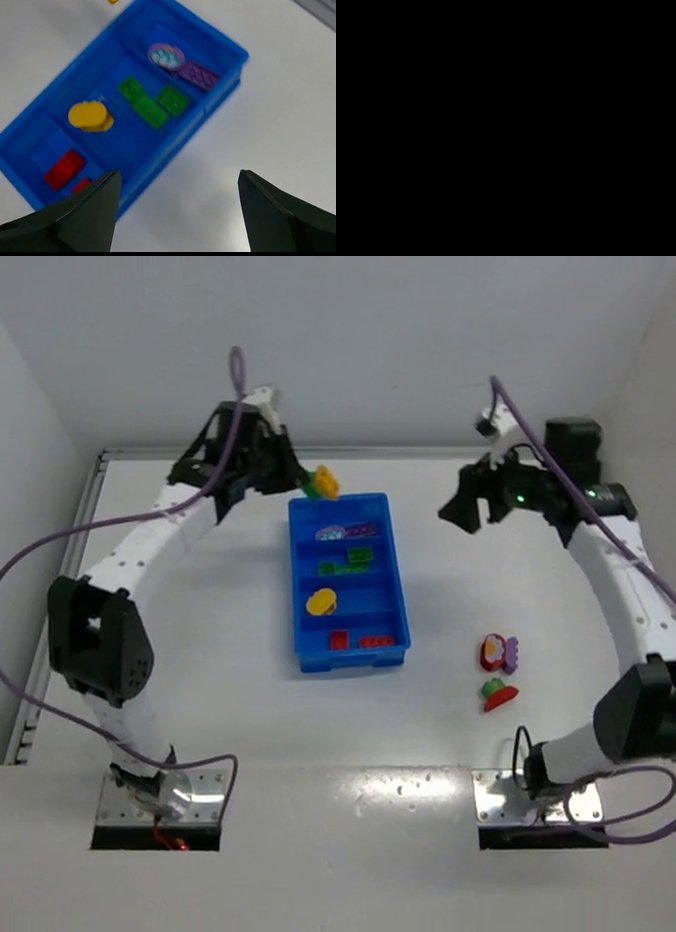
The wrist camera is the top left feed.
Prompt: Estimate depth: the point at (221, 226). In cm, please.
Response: Roughly 38.6 centimeters.

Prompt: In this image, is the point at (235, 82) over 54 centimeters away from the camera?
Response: No.

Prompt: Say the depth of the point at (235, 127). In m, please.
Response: Roughly 0.423 meters.

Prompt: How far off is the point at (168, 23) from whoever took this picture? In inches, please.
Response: Roughly 18.2 inches.

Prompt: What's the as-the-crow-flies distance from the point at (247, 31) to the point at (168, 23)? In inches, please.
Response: Roughly 5.3 inches.

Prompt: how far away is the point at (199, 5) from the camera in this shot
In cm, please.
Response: Roughly 49.6 centimeters.

